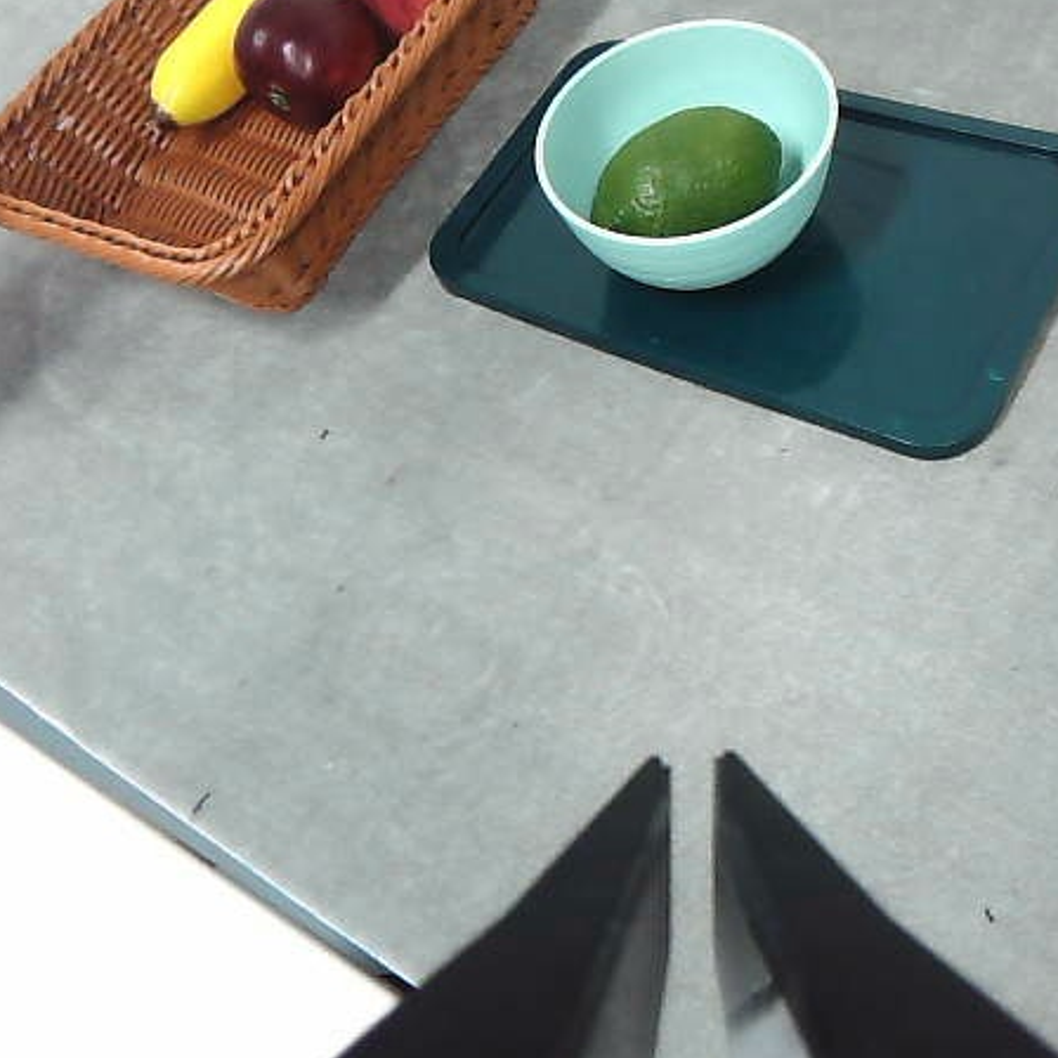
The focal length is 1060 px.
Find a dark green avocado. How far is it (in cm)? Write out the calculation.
Location: (690, 171)
Endpoints: (603, 172), (780, 172)
Size in pixels = 780 − 603 = 177 px
Real size ≈ 7.0 cm
Depth = focal length × real size ÷ size in pixels = 1060 × 7.0 ÷ 177 = 41.9 cm
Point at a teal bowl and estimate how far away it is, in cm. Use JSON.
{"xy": [792, 95], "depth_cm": 43.4}
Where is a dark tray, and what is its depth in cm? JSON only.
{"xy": [950, 277], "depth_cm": 42.9}
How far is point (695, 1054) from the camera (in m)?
0.315
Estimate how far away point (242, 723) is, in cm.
39.6
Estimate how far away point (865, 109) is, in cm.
47.8
